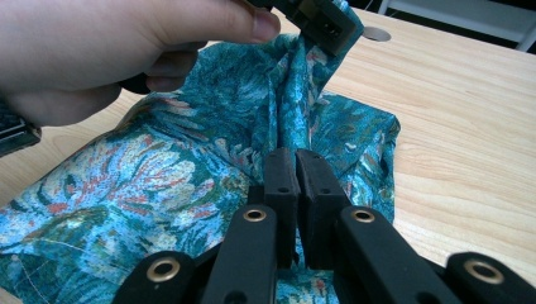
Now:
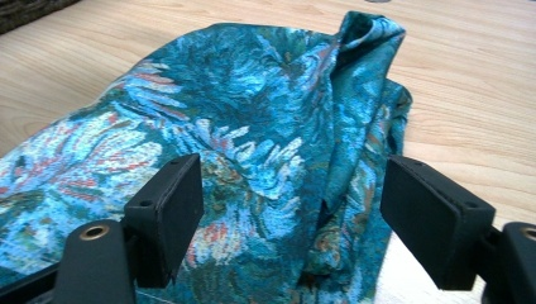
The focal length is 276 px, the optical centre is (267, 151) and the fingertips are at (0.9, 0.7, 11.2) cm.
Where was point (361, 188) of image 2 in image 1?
[361, 203]
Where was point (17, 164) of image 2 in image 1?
[66, 182]
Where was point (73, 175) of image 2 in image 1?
[127, 192]
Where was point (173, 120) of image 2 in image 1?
[197, 141]
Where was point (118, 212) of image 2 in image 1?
[163, 222]
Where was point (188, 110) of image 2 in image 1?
[206, 132]
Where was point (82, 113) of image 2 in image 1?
[116, 135]
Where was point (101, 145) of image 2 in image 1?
[144, 164]
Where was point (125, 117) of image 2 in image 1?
[159, 139]
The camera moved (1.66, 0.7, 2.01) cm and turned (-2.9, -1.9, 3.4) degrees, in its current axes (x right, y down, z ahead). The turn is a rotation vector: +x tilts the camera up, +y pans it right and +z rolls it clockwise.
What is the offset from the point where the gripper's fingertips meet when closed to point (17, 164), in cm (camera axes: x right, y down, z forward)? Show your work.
Match in image 1: (66, 182)
Lens distortion: small
Without the rotation = (66, 182) rotated by (2.9, 1.9, -3.4) degrees = (82, 179)
Disparity in x = 82 - 17 = 65 px
Pixels from centre = 82 - 267 = -185 px
Depth = (focal length · move right - pixels from centre · move ahead) / disparity = (276 · 1.66 - (-185) · 2.01) / 65 = (458.16 - (-371.85)) / 65 = 830.01 / 65 = 12.8 cm
Right of the camera = (x - centre x) · depth / focal length = (17 - 267) · 12.8 / 276 = -11.6 cm
Down from the camera = (y - centre y) · depth / focal length = (164 - 151) · 12.8 / 276 = 0.6 cm
From the fingertips = (right, down, depth) - fingertips = (-11.6, 0.6, 12.8) - (0.9, 0.7, 11.2) = (-12.5, -0.1, 1.6) cm
If I closed now, would that point be between the fingertips? no
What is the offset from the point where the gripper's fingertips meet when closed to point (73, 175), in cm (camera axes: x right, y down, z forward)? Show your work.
Match in image 1: (127, 192)
Lens distortion: small
Without the rotation = (127, 192) rotated by (2.9, 1.9, -3.4) degrees = (141, 185)
Disparity in x = 141 - 73 = 68 px
Pixels from centre = 141 - 267 = -126 px
Depth = (focal length · move right - pixels from centre · move ahead) / disparity = (276 · 1.66 - (-126) · 2.01) / 68 = (458.16 - (-253.26)) / 68 = 711.42 / 68 = 10.5 cm
Right of the camera = (x - centre x) · depth / focal length = (73 - 267) · 10.5 / 276 = -7.4 cm
Down from the camera = (y - centre y) · depth / focal length = (175 - 151) · 10.5 / 276 = 0.9 cm
From the fingertips = (right, down, depth) - fingertips = (-7.4, 0.9, 10.5) - (0.9, 0.7, 11.2) = (-8.3, 0.2, -0.7) cm
If I closed now, would that point be between the fingertips? no
